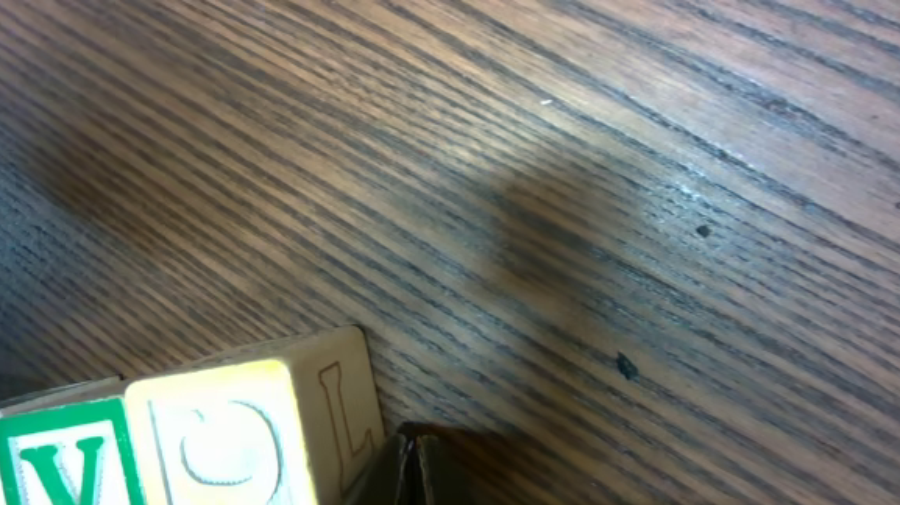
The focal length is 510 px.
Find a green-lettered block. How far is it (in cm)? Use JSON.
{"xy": [63, 444], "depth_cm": 8.4}
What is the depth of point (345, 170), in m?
0.101
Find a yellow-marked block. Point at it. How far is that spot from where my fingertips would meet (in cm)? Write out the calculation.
Where the fingertips would meet: pixel (409, 464), depth ≈ 9.5 cm
Yellow-marked block: pixel (256, 427), depth ≈ 7.4 cm
Forward = object depth - fingertip depth = 7.4 - 9.5 = -2.1 cm
Right of the fingertips ≈ -2.2 cm
Down from the fingertips ≈ -1.3 cm
Distance = √(forward² + right² + down²) = √((-2.1)² + (-2.2)² + (-1.3)²) = 3.3 cm
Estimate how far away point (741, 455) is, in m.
0.085
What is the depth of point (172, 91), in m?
0.110
